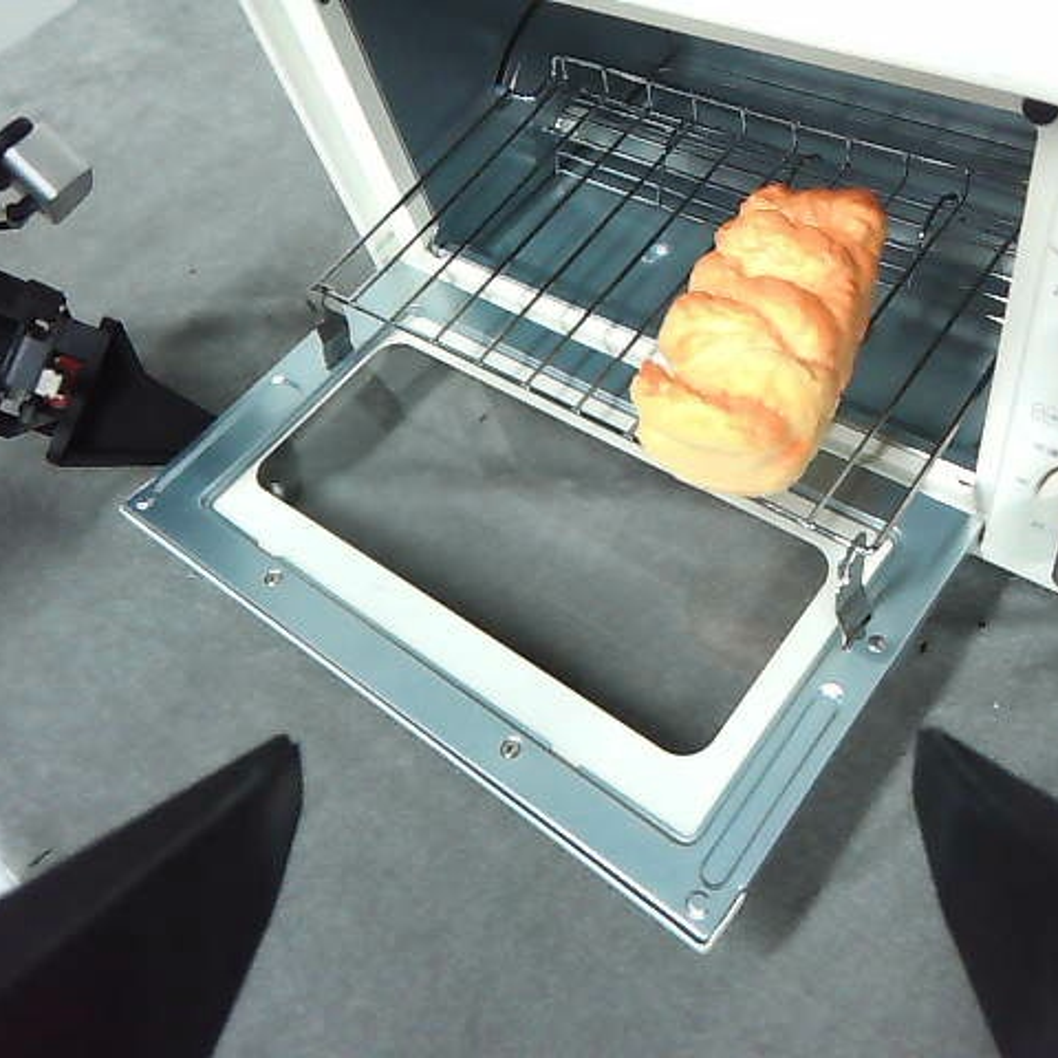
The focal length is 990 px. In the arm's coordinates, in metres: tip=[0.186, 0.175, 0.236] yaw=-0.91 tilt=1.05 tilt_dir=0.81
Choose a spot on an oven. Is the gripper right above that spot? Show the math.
Oven: pixel (644, 655)
Spot straight below the gripper: below the image
Error right in the image ≈ -0.037 m
Error up in the image ≈ 0.141 m
Image right, in the arm's axes = (cos(yaw), sin(yaw)) = (cos(-0.91), sin(-0.91)) = (0.614, -0.790)
Image up, in the arm's axes = (-sin(yaw), cos(yaw)) = (0.790, 0.614)
Move = error right × image right + error up × image up = -0.037 × (0.614, -0.790) + 0.141 × (0.790, 0.614) = (0.089, 0.116) m
Target = tip + move = (0.186, 0.175) + (0.089, 0.116) = (0.275, 0.291) m
Distance to move = √(0.089² + 0.116²) = 0.146 m
Lined up (within 0.02 m)? 0.146 ≥ 0.02, so no
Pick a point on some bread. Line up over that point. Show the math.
Bread: pixel (748, 375)
Spot straight below the gripper: below the image
Error right in the image ≈ 0.018 m
Error up in the image ≈ 0.156 m
Image right, in the arm's axes = (cos(yaw), sin(yaw)) = (cos(-0.91), sin(-0.91)) = (0.614, -0.790)
Image up, in the arm's axes = (-sin(yaw), cos(yaw)) = (0.790, 0.614)
Move = error right × image right + error up × image up = 0.018 × (0.614, -0.790) + 0.156 × (0.790, 0.614) = (0.134, 0.082) m
Target = tip + move = (0.186, 0.175) + (0.134, 0.082) = (0.320, 0.257) m
Distance to move = √(0.134² + 0.082²) = 0.157 m
Lined up to begin with (within 0.02 m)? 0.157 ≥ 0.02, so no
